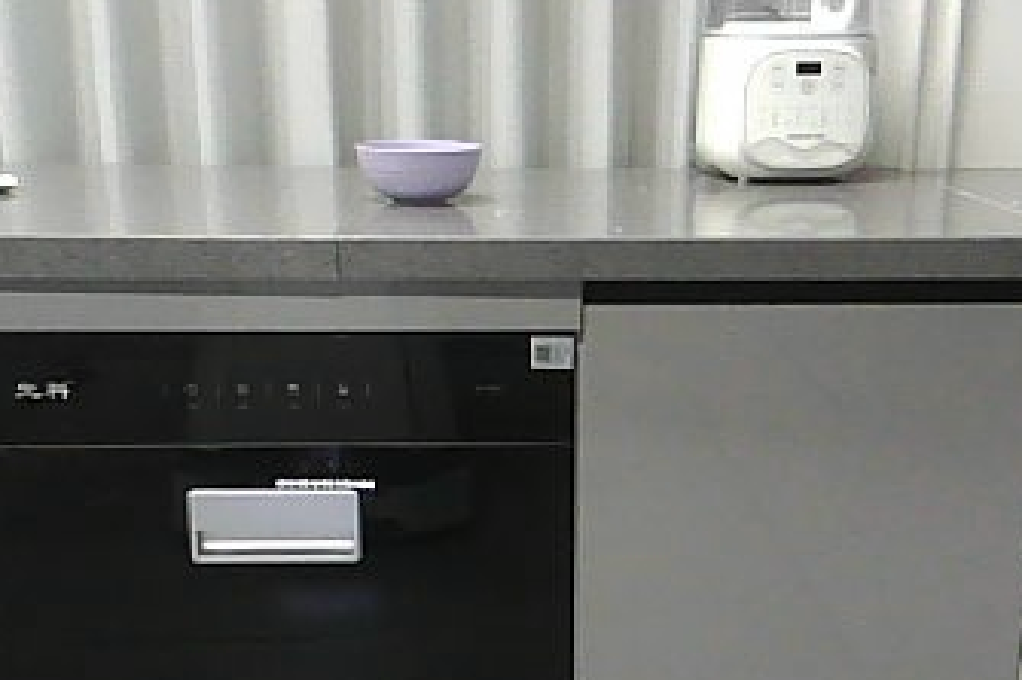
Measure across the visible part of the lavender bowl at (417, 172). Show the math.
True size ≈ 11.3 cm
Edge pixels: (364, 172), (474, 172)
Size in the image = 474 - 364 = 110 px
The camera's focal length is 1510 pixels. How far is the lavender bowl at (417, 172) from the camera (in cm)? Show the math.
Depth = focal length * true size / size in the image = 1510 * 11.3 / 110 = 155.1 cm
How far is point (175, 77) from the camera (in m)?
1.960
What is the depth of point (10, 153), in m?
1.946
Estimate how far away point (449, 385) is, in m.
1.437
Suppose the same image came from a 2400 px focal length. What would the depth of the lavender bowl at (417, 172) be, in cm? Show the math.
Depth = focal length * true size / size in the image = 2400 * 11.3 / 110 = 246.5 cm
